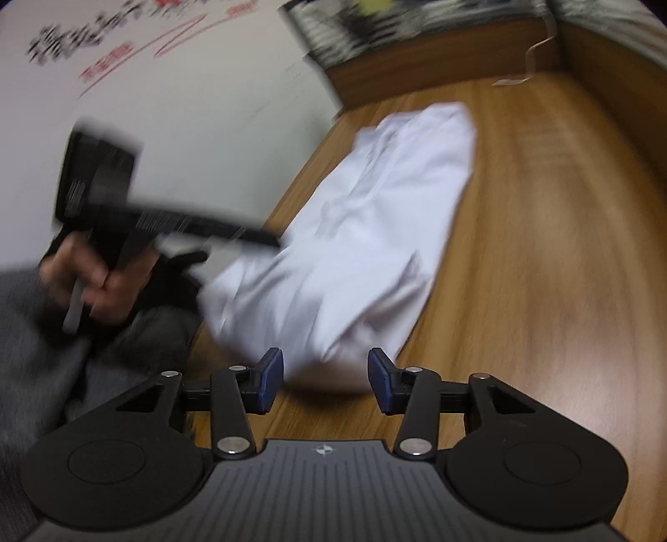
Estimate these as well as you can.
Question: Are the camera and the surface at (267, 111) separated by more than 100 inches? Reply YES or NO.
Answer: NO.

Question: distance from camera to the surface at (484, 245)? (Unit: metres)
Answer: About 0.281 metres.

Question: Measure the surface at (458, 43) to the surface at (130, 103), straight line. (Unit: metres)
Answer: About 1.398 metres.

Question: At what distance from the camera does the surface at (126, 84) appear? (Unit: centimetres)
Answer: About 104.3 centimetres.

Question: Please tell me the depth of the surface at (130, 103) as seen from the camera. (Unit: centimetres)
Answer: About 107.9 centimetres.

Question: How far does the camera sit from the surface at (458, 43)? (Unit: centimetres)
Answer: About 52.0 centimetres.

